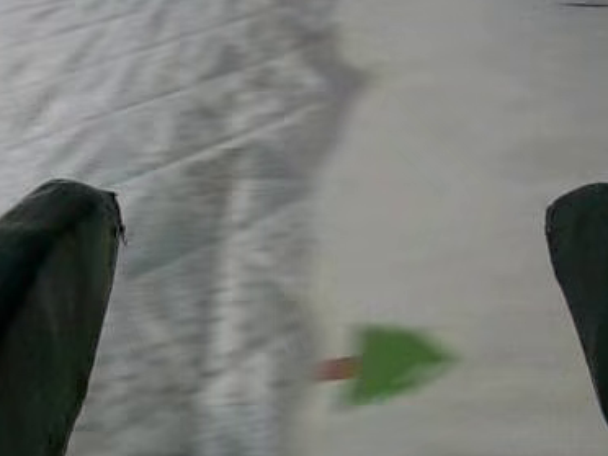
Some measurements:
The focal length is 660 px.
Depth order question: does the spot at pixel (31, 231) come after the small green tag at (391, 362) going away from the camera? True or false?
False.

